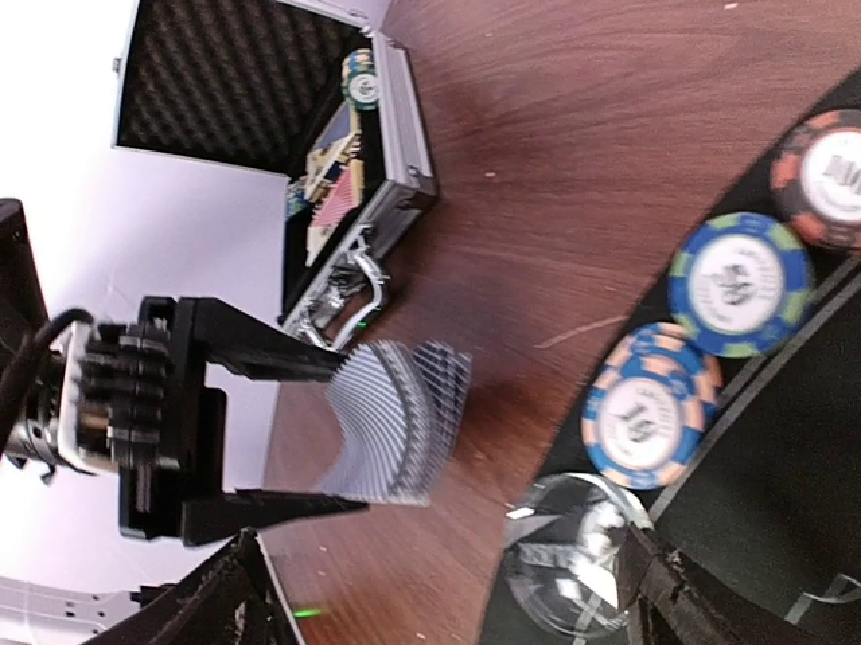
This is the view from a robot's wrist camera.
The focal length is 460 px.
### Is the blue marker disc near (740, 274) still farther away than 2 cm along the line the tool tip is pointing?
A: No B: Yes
B

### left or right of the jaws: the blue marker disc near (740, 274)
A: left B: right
B

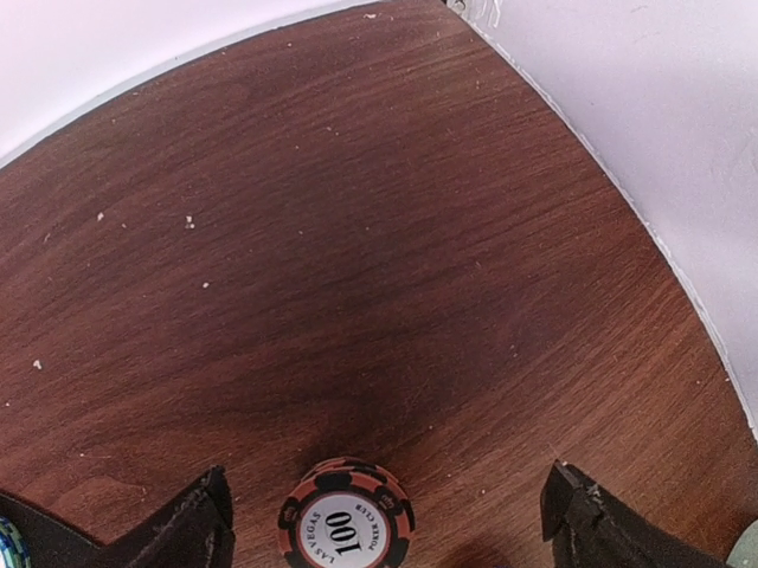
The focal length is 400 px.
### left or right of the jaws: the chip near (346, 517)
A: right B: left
B

